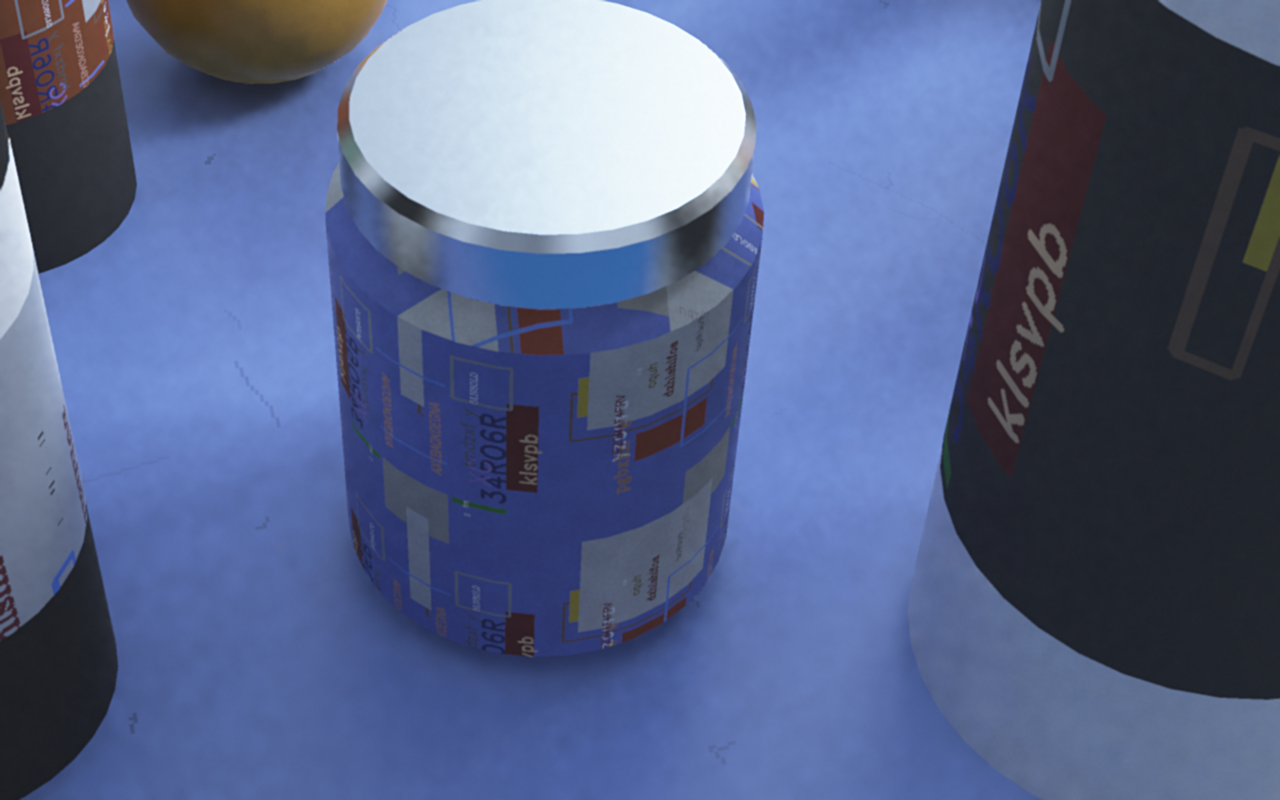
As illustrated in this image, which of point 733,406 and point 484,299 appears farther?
point 733,406

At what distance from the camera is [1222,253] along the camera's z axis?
26.4 cm

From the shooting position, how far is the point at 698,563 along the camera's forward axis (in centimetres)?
36.7

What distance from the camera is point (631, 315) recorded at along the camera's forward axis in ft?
1.02

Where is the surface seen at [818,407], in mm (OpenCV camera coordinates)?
(37, 2, 419)

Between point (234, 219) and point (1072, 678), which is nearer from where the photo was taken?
point (1072, 678)

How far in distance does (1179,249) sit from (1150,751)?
0.10m

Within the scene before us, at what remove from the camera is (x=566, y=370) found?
1.024 feet

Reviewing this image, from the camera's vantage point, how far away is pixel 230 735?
0.35m

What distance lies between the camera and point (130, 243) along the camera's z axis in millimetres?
445

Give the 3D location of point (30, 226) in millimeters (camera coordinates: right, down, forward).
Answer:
(-129, -37, 427)

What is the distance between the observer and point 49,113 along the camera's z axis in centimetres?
41.3

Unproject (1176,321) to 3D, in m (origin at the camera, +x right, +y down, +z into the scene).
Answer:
(0.073, -0.011, 0.275)

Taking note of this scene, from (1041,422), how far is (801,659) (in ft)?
0.28

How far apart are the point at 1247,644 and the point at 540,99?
0.456ft

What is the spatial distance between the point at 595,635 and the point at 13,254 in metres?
0.13

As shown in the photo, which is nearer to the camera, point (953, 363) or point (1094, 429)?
point (1094, 429)

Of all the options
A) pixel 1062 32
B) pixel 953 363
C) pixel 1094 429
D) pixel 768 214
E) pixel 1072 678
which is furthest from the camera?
pixel 768 214

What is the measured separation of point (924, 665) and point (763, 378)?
81 millimetres

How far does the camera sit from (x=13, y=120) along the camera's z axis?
1.338 feet

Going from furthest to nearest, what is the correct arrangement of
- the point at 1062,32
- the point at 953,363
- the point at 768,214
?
the point at 768,214
the point at 953,363
the point at 1062,32

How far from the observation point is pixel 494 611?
35.4 cm

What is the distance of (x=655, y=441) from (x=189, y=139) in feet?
0.62
